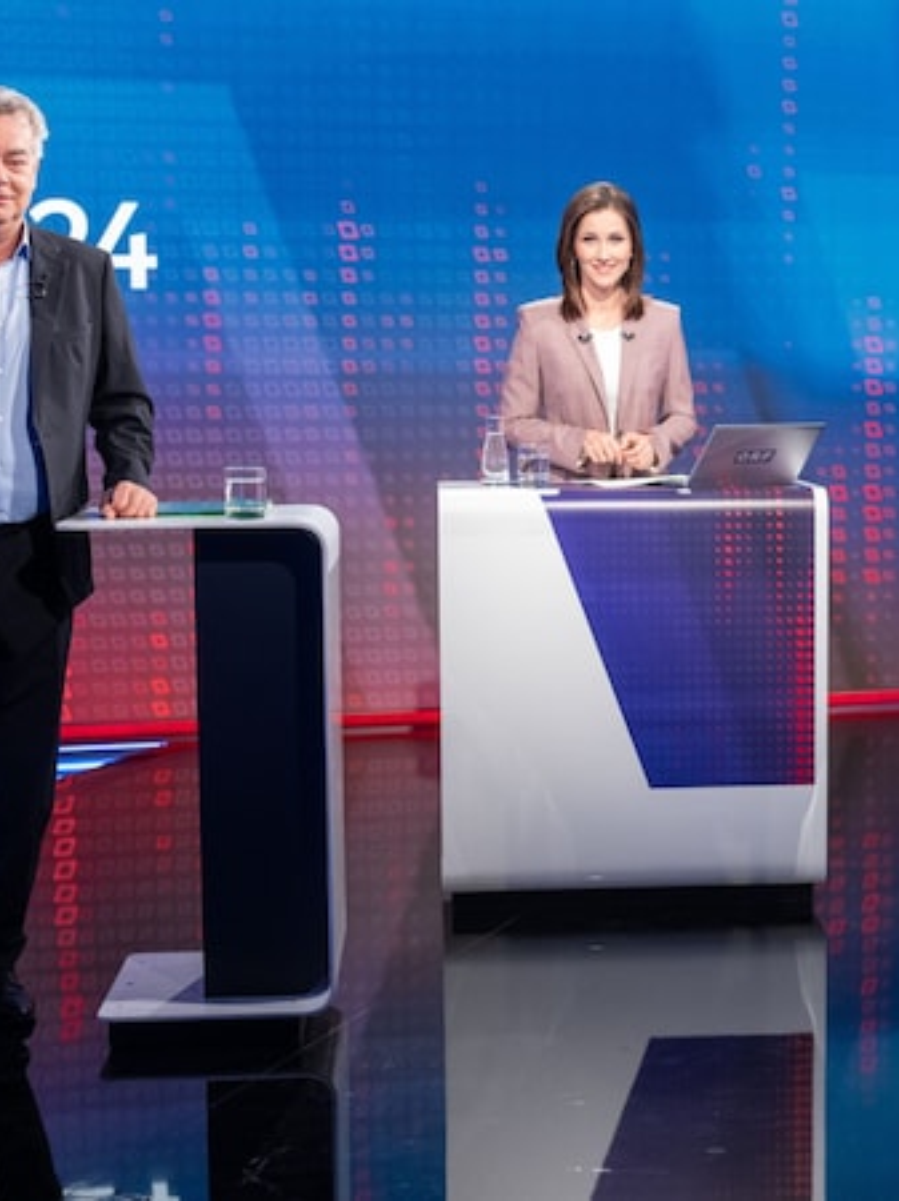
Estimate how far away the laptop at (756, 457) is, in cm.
424.2
